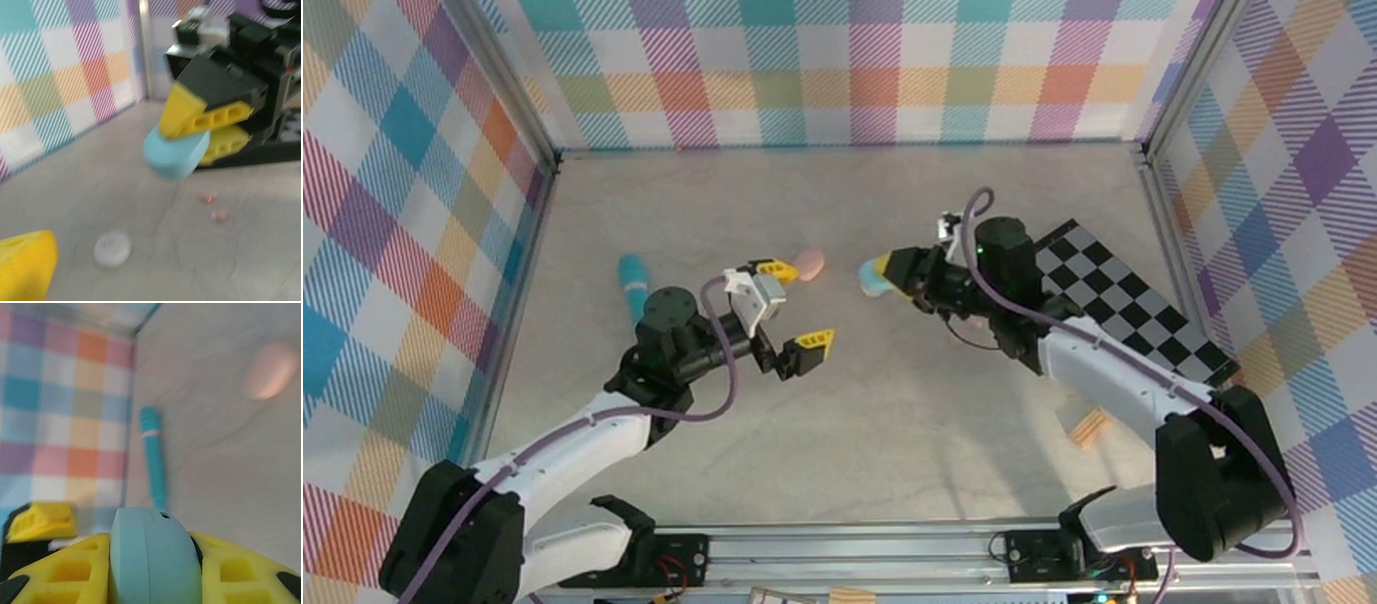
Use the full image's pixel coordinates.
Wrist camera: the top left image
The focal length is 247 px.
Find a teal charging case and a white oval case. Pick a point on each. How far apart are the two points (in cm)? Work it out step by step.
Teal charging case: at (175, 155), depth ≈ 17.2 cm
White oval case: at (112, 248), depth ≈ 32.6 cm
Gap in the image plane ≈ 15.3 cm
Depth gap = 32.6 - 17.2 = 15.4 cm
Total distance = sqrt(gap in the image plane^2 + depth gap^2) = sqrt(15.3^2 + 15.4^2) = 21.7 cm
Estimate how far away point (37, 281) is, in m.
0.081
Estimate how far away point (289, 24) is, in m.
0.197
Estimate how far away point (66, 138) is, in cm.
64.1
